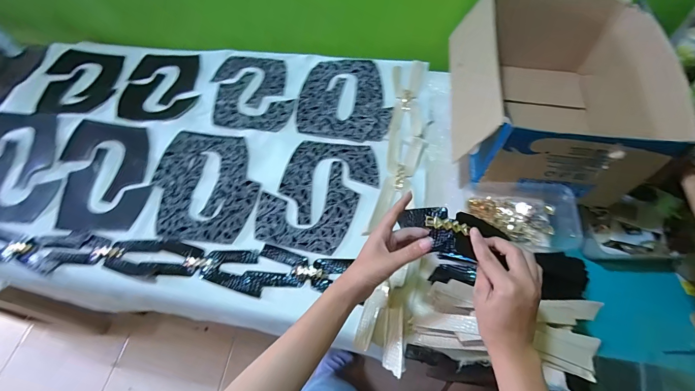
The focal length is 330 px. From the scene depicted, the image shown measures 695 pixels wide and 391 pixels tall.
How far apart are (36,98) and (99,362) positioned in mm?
901

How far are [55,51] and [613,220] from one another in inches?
54.22

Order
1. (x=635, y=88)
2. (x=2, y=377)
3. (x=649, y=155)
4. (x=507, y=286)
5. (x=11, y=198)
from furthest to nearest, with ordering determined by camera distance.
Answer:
(x=2, y=377) > (x=11, y=198) > (x=635, y=88) > (x=649, y=155) > (x=507, y=286)

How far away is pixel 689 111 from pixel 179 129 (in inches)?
34.82

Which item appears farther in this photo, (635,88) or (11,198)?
(11,198)

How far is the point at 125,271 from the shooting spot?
0.570 m

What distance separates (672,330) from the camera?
2.051 ft

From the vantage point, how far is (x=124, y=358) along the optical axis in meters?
1.153

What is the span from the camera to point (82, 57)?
0.860m

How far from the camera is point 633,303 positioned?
676 mm

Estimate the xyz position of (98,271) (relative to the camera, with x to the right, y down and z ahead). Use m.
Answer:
(-0.448, 0.138, 0.587)

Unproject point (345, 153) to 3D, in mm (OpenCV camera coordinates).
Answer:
(-5, -85, 661)

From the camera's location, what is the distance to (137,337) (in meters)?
1.194

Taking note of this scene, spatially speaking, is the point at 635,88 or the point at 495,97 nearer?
the point at 495,97

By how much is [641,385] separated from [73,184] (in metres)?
1.122

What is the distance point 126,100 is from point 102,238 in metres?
0.345

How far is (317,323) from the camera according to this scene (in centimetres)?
36.9

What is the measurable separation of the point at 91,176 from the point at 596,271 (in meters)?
1.101

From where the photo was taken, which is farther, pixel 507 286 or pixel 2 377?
pixel 2 377

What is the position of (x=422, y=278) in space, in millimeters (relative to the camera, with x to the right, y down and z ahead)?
(126, 138, 547)

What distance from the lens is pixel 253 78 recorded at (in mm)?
781

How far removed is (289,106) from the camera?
73.4 cm

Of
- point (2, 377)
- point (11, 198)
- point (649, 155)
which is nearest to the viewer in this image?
point (649, 155)
